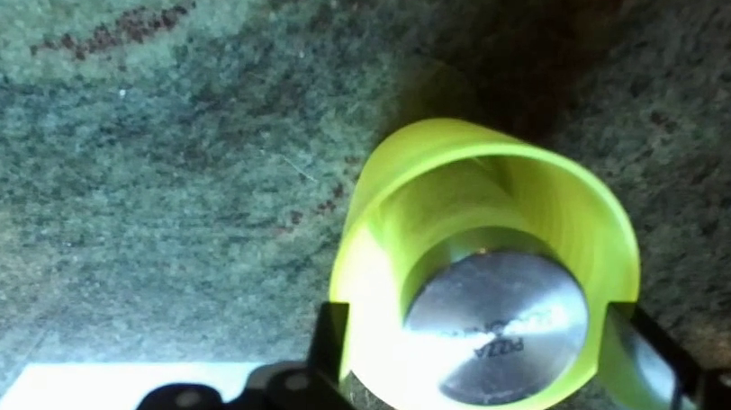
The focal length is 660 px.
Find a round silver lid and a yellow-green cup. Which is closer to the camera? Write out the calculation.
Round silver lid: at (499, 310), depth ≈ 15.3 cm
Yellow-green cup: at (459, 182), depth ≈ 18.7 cm
Compare the depths: 15.3 < 18.7
Closer to the camera: round silver lid
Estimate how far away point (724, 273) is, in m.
0.258
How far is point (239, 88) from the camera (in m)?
0.220
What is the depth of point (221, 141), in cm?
22.7
